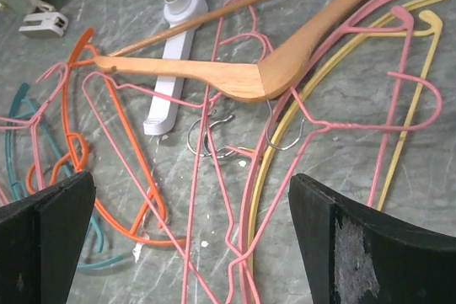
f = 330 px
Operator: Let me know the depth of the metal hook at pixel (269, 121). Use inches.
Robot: 13.6 inches.
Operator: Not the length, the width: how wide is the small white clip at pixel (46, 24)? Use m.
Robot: 0.045 meters.
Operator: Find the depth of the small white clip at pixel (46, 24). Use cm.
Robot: 58.5 centimeters.
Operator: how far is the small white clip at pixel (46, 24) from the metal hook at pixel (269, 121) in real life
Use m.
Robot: 0.461 meters.
